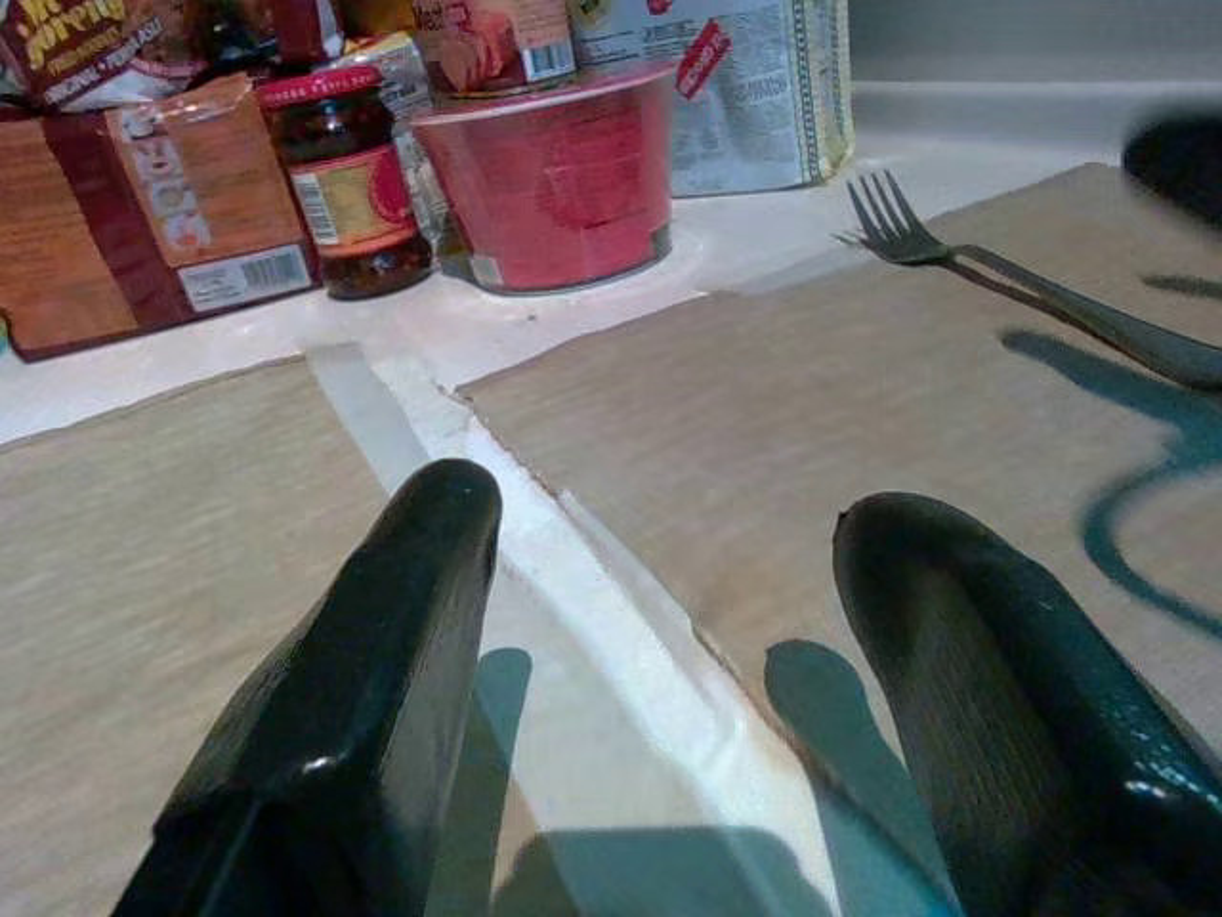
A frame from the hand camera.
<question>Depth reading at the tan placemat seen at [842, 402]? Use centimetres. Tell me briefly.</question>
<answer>22 centimetres, roughly.</answer>
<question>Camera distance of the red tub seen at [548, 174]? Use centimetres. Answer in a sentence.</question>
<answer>Its depth is about 33 centimetres.</answer>
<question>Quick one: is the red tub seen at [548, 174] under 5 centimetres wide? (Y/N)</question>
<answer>N</answer>
